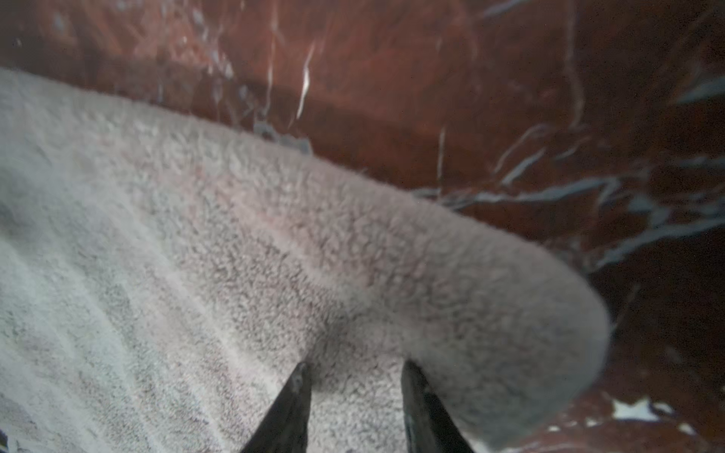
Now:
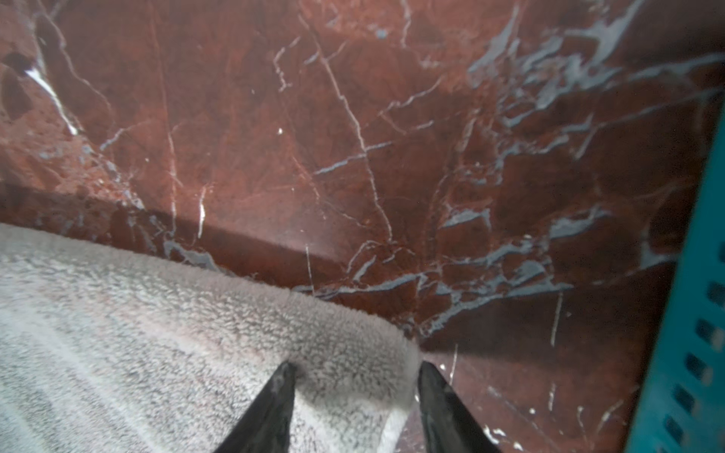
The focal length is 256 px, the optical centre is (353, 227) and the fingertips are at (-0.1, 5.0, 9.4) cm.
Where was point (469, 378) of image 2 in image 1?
[641, 333]
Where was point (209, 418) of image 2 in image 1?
[302, 332]
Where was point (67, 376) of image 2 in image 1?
[145, 272]
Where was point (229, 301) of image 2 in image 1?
[347, 189]
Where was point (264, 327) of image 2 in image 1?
[392, 229]
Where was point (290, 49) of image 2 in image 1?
out of view
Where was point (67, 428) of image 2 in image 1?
[144, 327]
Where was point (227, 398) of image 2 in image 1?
[322, 311]
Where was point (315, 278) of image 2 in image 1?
[445, 178]
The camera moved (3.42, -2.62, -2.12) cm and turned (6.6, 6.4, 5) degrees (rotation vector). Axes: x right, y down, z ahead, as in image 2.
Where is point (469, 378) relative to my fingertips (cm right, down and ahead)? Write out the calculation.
Same point in image 1: (641, 333)
Lens distortion: small
Corrected for the turn = (641, 333) rotated by (-6.6, -6.4, -5) degrees = (603, 332)
Disparity in x = 603 − 469 = 134 px
Pixels from centre = 603 − 353 = 250 px
Depth = (focal length × move right − pixels from centre × move ahead) ÷ disparity = (256 × 3.42 − 250 × (-2.12)) ÷ 134 = (875.52 − (-530)) ÷ 134 = 1405.52 ÷ 134 = 10.5 cm
Right of the camera ≈ 4.8 cm
Down from the camera ≈ 5.8 cm
Offset = (right, down, depth) − fingertips = (4.8, 5.8, 10.5) − (-0.1, 5.0, 9.4) = (4.9, 0.8, 1.1) cm
Would the fingertips close on that exact spot? maybe
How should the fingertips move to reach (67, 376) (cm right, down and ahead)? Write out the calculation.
Same point in image 1: (145, 272)
Lens distortion: small, but non-square pixels can throw off triangulation
Depth by eye ≈ 12.5 cm
Right of the camera ≈ -14.1 cm
Down from the camera ≈ 6.8 cm
Offset = (right, down, depth) − fingertips = (-14.1, 6.8, 12.5) − (-0.1, 5.0, 9.4) = (-14.0, 1.8, 3.1) cm
Would the fingertips close on that exact spot? no
